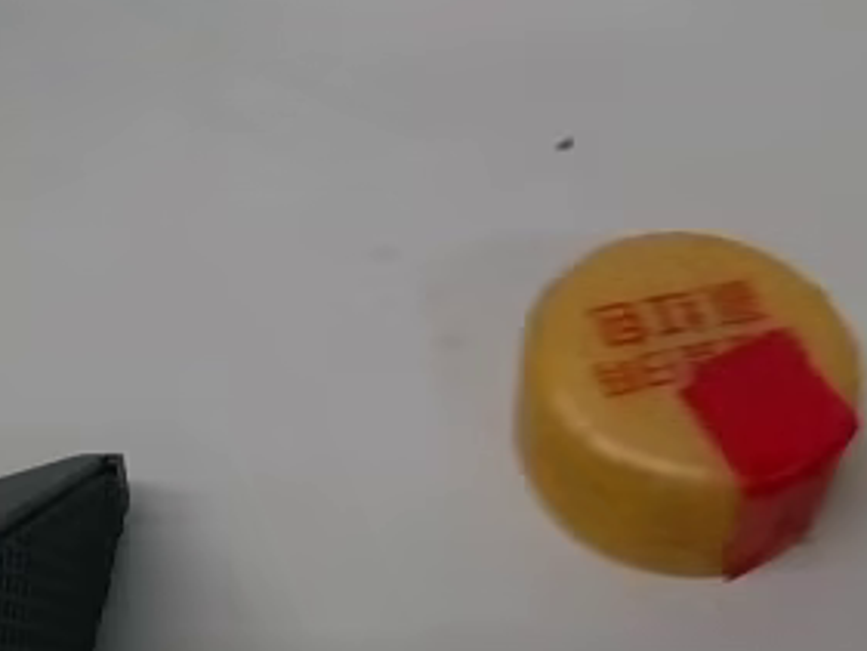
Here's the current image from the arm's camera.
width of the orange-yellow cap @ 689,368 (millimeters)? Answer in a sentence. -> The width across the orange-yellow cap @ 689,368 works out to 26 millimetres.
